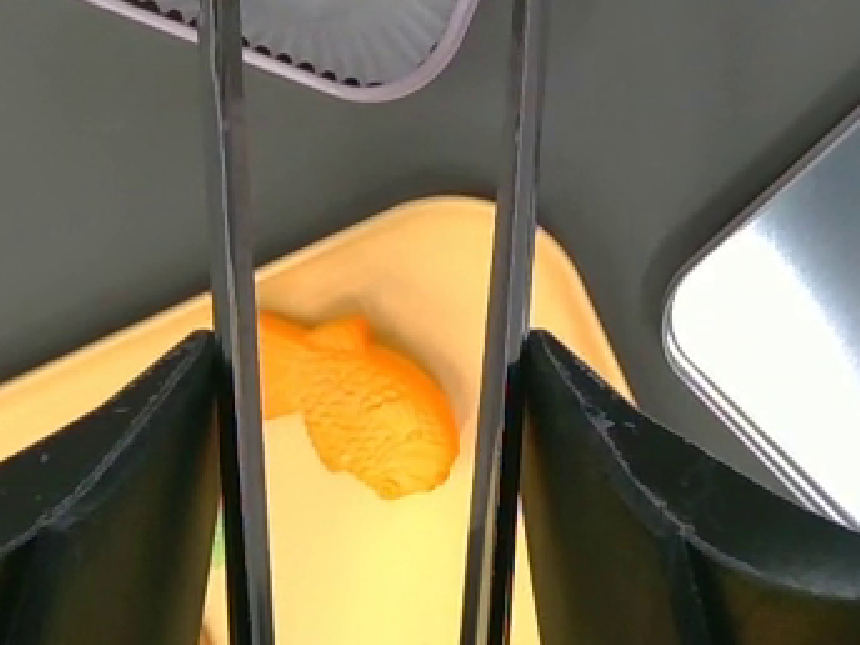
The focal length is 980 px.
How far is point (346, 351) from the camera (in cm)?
24.6
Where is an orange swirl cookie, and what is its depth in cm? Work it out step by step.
Location: (381, 423)
Endpoints: (260, 321), (447, 479)
Size in the image = sqrt((447 - 260)**2 + (479 - 321)**2) = 245 px
Real size ~ 6.2 cm
Distance from the camera = focal length * real size / size in the image = 980 * 6.2 / 245 = 24.8 cm
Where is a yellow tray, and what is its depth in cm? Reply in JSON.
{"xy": [363, 566], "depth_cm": 27.0}
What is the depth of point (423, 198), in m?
0.252
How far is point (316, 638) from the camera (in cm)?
27.4
